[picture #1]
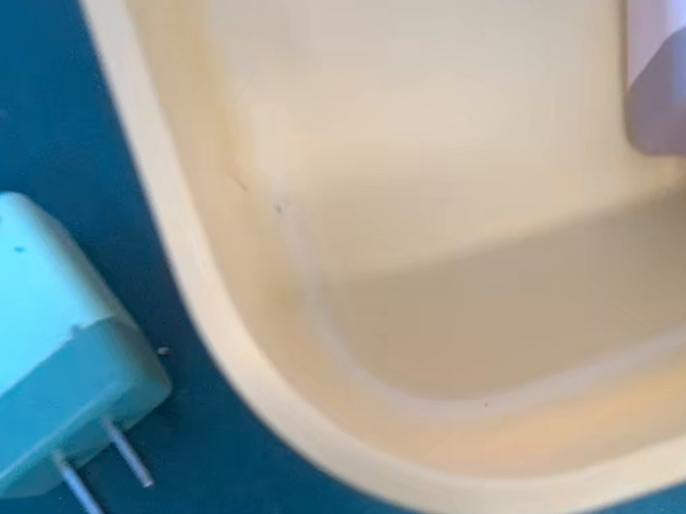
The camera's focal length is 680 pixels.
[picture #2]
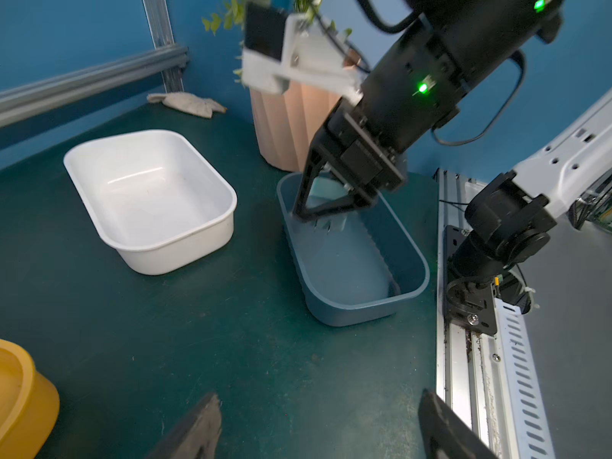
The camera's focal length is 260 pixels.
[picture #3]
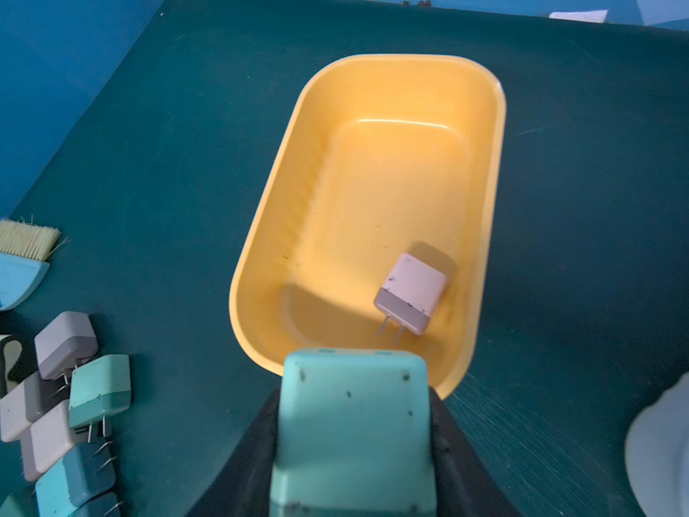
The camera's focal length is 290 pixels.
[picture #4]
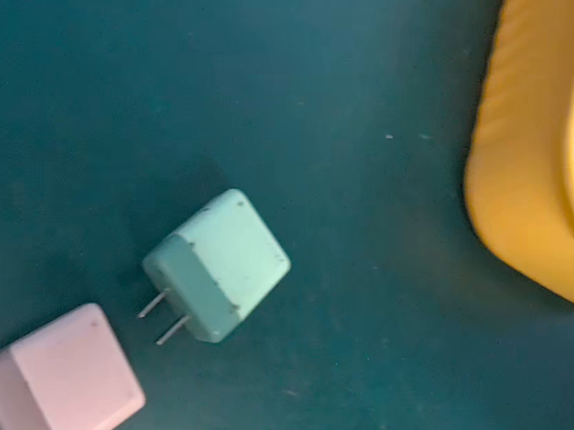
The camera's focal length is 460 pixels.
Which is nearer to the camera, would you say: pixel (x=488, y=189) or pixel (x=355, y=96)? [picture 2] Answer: pixel (x=355, y=96)
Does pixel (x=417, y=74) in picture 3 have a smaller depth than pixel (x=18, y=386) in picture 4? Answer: no
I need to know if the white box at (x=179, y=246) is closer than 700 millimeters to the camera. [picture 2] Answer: yes
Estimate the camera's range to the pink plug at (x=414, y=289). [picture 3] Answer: 223 millimeters
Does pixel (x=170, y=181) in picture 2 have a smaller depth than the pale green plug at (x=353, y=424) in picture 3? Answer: no
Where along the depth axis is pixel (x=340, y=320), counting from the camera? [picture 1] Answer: 160 millimeters
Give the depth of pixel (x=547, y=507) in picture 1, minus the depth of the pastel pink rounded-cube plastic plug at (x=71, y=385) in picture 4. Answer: -46 millimeters
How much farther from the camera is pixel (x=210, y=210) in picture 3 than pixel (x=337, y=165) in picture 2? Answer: 124 millimeters
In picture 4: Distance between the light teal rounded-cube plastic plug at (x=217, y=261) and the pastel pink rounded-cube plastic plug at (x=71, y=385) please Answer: 66 millimeters
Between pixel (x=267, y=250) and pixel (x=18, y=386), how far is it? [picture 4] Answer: 100 millimeters
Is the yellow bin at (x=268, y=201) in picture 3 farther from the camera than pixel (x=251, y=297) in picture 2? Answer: no
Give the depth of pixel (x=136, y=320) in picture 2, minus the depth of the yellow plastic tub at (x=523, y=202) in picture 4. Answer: 63 millimeters
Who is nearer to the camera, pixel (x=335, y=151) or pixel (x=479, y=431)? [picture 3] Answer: pixel (x=479, y=431)
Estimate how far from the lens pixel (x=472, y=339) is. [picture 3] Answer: 172 millimeters
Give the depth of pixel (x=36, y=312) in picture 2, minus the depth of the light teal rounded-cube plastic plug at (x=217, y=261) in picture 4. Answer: 113 millimeters
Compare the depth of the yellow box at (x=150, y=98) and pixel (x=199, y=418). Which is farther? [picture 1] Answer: pixel (x=199, y=418)
